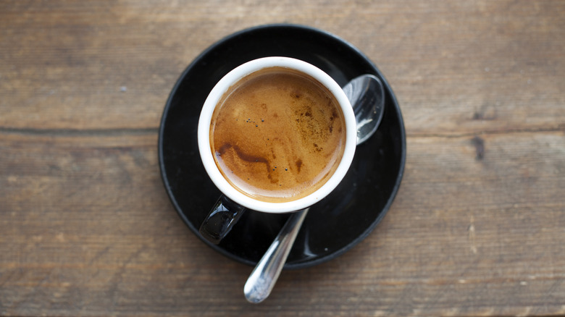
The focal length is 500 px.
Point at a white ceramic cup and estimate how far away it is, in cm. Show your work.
Position in the image: (232, 81)
Edge pixels: (199, 146), (354, 121)
Span in pixels = √((354 − 199)² + (146 − 121)²) = 157 px
Real span ≈ 7.1 cm
Depth = focal length × real span / span in pixels = 500 × 7.1 / 157 = 22.6 cm
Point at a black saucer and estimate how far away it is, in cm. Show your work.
Position in the image: (324, 216)
Edge pixels: (180, 79), (380, 218)
Span in pixels = √((380 − 180)² + (218 − 79)²) = 244 px
Real span ≈ 12.5 cm
Depth = focal length × real span / span in pixels = 500 × 12.5 / 244 = 25.6 cm
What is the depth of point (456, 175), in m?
0.278
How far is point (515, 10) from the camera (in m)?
0.285
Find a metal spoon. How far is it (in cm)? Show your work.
Position in the image: (285, 239)
Edge pixels: (250, 300), (378, 79)
Span in pixels = √((378 − 250)² + (300 − 79)²) = 255 px
Real span ≈ 12.8 cm
Depth = focal length × real span / span in pixels = 500 × 12.8 / 255 = 25.1 cm
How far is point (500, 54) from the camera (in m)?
0.283
